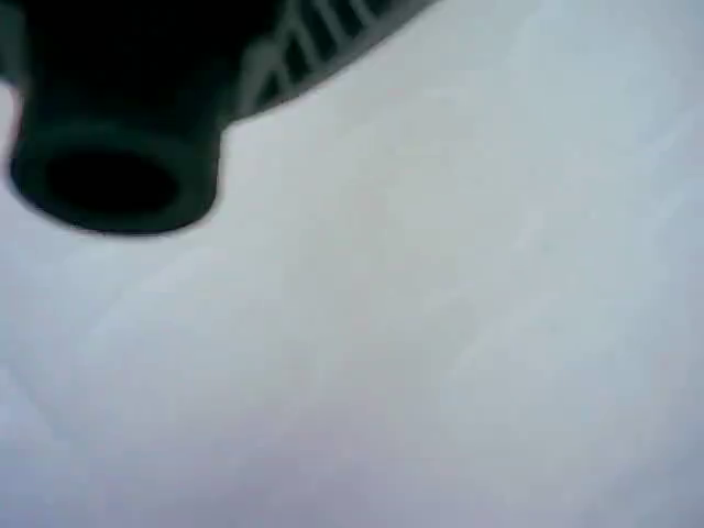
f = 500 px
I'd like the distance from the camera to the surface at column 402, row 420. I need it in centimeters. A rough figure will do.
It's roughly 30 centimeters from the lens.
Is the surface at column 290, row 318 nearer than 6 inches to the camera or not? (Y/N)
N
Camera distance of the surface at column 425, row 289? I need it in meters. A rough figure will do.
The camera is 0.31 meters from the surface at column 425, row 289.
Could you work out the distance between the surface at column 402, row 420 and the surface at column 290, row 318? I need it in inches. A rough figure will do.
I get 4 inches.
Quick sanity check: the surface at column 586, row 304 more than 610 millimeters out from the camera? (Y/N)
N
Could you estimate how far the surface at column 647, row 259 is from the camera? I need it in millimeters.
315 millimeters from the camera.
